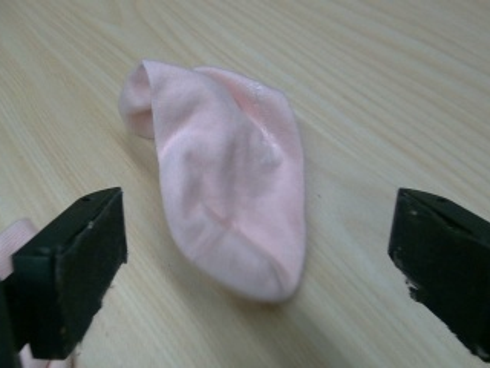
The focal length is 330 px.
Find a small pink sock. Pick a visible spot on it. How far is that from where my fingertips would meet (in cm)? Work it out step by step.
Where the fingertips would meet: pixel (253, 203), depth ~ 11.2 cm
Small pink sock: pixel (218, 121), depth ~ 14.9 cm
Forward = object depth - fingertip depth = 14.9 - 11.2 = 3.7 cm
Right of the fingertips ~ -1.3 cm
Down from the fingertips ~ -3.4 cm
Total distance = sqrt(forward**2 + right**2 + down**2) = sqrt(3.7**2 + (-1.3)**2 + (-3.4)**2) = 5.2 cm
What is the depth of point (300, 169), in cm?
16.3
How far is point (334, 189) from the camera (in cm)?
17.0
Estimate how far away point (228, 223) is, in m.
0.165
